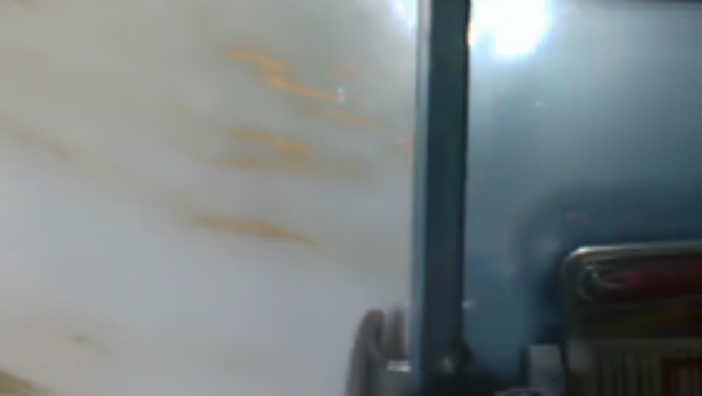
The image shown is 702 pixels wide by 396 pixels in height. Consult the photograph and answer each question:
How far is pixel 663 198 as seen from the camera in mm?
260

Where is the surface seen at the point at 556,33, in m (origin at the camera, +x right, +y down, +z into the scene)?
(0.048, -0.039, 0.260)

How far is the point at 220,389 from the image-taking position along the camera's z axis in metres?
0.279

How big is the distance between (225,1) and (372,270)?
72 mm

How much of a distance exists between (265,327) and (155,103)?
5.9 centimetres

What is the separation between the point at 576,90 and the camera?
0.261 meters

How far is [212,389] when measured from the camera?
279mm

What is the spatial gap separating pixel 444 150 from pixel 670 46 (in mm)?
60

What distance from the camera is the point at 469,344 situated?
10.58 inches

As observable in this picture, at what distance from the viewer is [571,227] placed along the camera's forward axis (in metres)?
0.263

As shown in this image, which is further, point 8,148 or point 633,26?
point 8,148

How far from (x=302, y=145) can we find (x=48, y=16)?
6.7 centimetres

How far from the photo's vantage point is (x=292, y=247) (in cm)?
27.3

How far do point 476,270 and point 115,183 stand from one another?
0.088m

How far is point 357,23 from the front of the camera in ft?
0.874

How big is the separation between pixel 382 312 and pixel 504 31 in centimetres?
7.2

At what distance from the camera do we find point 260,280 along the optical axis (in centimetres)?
27.5

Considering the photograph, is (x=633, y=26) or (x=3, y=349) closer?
(x=633, y=26)

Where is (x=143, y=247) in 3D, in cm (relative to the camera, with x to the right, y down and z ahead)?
(-4.8, 1.1, 27.8)

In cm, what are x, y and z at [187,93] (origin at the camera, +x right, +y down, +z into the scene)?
(-3.8, -2.5, 27.3)
